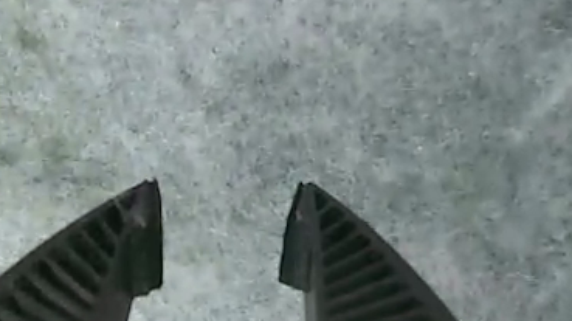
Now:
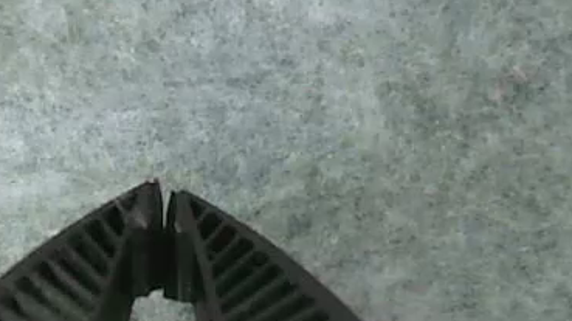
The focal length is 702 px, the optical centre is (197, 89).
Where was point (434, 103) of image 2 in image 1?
[508, 247]
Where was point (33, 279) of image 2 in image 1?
on the gripper
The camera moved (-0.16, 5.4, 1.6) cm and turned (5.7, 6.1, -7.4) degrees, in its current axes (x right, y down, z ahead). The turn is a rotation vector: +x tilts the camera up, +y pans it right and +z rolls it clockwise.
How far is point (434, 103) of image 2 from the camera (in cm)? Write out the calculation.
Same point in image 1: (508, 247)
Lens distortion: small
With the camera's turn undone = (508, 247) rotated by (-5.7, -6.1, 7.4) degrees = (403, 349)
Disparity in y = 349 - 103 = 246 px
Pixels from centre = 349 - 89 = 260 px
Depth = (focal length * move down - pixels from centre * move ahead) / disparity = (702 * 5.4 - 260 * 1.6) / 246 = (3790.8 - 416) / 246 = 3374.8 / 246 = 13.7 cm
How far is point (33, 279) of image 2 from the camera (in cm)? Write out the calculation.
Same point in image 1: it moves with the camera, so can't triangulate
Depth by eye ≈ 10.3 cm
